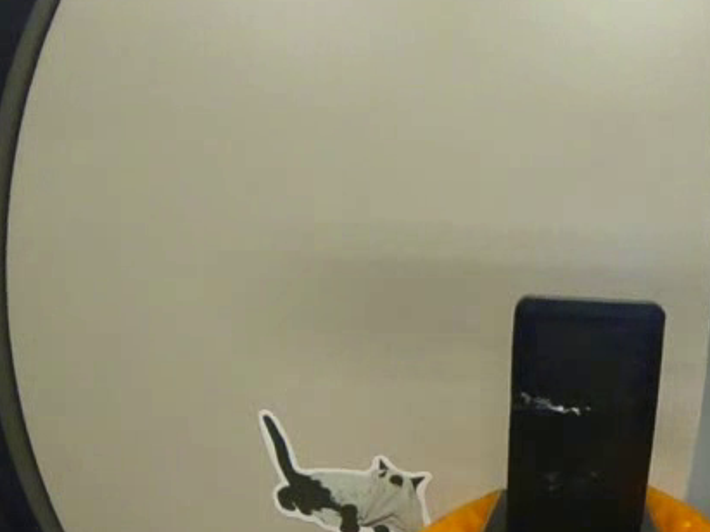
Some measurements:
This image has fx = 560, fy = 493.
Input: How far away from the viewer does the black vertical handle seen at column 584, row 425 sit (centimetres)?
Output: 10.1 centimetres
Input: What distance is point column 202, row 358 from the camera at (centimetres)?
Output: 17.4 centimetres
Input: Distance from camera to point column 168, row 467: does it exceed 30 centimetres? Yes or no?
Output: no
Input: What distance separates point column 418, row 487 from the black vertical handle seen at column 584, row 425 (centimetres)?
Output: 7.0 centimetres
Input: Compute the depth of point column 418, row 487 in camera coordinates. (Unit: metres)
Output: 0.152 metres
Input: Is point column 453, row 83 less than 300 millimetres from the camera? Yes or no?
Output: yes
